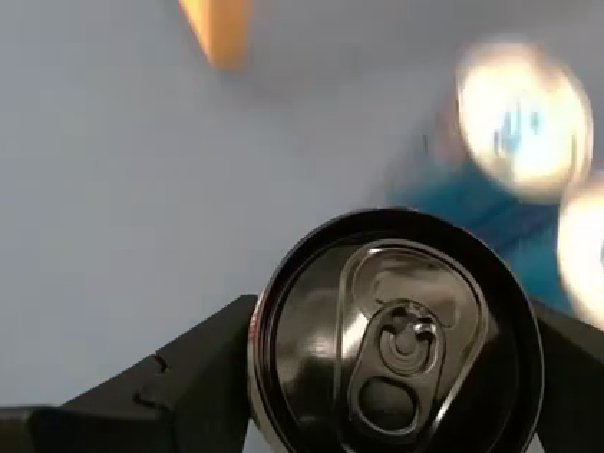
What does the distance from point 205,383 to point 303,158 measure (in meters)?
0.22

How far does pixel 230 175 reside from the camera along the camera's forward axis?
26.9cm

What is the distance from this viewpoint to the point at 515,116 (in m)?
0.15

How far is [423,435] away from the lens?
0.08 m

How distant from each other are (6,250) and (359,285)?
0.20 m

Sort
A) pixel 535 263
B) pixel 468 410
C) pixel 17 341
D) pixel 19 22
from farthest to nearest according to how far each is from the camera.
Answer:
pixel 19 22, pixel 17 341, pixel 535 263, pixel 468 410

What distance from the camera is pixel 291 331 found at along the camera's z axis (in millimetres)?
88

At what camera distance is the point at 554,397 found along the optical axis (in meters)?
0.08

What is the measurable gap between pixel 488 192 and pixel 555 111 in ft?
0.14

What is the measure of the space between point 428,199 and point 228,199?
0.13 m

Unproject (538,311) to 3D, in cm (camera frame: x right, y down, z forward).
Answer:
(4.8, 1.7, 9.0)

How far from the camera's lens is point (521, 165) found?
14.7 cm

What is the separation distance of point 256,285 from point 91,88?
0.467ft

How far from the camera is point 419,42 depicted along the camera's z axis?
33.7 cm

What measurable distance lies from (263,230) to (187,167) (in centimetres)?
5.5

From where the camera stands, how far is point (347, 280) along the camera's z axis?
91mm

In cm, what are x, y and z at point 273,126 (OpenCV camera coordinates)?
(-1.7, -6.0, 28.6)

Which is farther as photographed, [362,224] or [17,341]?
[17,341]

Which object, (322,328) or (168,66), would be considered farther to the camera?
(168,66)

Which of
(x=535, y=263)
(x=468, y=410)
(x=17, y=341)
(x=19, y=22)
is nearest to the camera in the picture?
(x=468, y=410)

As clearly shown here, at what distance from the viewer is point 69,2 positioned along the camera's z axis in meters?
0.28

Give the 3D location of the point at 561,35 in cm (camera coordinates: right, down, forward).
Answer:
(22.2, -16.4, 37.9)

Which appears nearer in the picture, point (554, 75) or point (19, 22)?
point (554, 75)
